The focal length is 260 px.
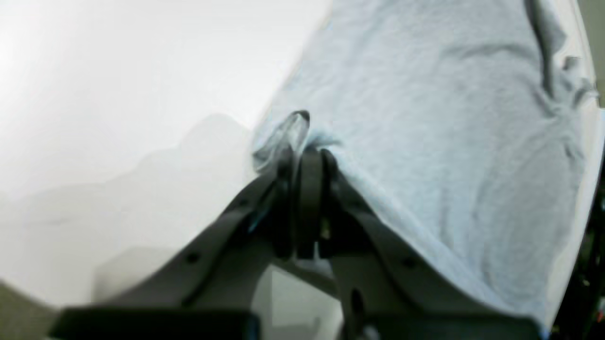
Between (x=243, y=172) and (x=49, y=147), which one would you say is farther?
(x=243, y=172)

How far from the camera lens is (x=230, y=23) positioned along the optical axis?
0.154 metres

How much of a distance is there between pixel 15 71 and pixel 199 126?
0.079 metres

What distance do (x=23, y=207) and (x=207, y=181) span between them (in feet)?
0.272

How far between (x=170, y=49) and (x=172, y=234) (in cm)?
10.5

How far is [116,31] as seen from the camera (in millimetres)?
126

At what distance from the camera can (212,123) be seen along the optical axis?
15.7cm

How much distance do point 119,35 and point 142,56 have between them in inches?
0.51

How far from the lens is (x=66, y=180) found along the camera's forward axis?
0.124m

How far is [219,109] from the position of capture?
0.517ft

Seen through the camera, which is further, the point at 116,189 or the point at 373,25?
the point at 373,25

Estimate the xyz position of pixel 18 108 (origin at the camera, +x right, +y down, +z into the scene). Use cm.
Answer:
(-12.9, -2.8, 11.1)

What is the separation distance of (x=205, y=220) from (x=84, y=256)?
6.1 centimetres

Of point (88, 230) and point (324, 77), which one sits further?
point (324, 77)

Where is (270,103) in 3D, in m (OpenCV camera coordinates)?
(-0.025, -0.046, 0.173)

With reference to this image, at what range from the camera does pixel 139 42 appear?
132 mm

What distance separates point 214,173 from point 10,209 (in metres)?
0.092

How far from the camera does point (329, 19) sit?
192 millimetres

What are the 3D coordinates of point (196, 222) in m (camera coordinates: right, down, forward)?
(-0.068, 0.031, 0.158)

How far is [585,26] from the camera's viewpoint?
1.711 feet

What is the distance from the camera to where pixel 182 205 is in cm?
15.3
